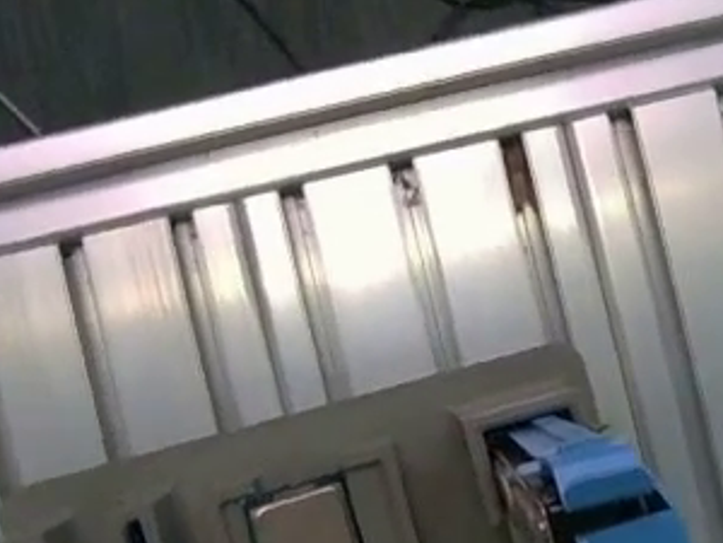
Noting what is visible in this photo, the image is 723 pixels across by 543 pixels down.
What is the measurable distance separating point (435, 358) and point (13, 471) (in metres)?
0.155

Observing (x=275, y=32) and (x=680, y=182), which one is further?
(x=275, y=32)

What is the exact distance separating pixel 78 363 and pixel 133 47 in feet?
3.138

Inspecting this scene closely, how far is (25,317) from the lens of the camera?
13.62 inches

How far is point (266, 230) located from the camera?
343mm

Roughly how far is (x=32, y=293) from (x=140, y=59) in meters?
0.935

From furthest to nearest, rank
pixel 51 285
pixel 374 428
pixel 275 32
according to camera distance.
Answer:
pixel 275 32, pixel 51 285, pixel 374 428

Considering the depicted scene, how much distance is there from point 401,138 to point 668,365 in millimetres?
124

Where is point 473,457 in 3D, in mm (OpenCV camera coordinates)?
(36, 60, 303)

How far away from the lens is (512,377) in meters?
0.326

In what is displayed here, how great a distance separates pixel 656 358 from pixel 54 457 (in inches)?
8.47

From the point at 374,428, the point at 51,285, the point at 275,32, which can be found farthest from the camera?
the point at 275,32

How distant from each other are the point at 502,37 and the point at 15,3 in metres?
1.050

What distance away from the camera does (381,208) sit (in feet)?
1.122

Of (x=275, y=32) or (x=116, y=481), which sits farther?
(x=275, y=32)

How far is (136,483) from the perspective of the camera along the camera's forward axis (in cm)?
32.8

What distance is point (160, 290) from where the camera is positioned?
0.344 metres

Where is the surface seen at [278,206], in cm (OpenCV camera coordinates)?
(-2.9, -2.3, 34.5)

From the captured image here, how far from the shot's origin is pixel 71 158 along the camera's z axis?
0.348 metres

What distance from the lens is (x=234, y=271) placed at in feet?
1.125

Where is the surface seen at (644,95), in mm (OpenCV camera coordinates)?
(101, -63, 339)

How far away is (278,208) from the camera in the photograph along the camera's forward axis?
344 mm
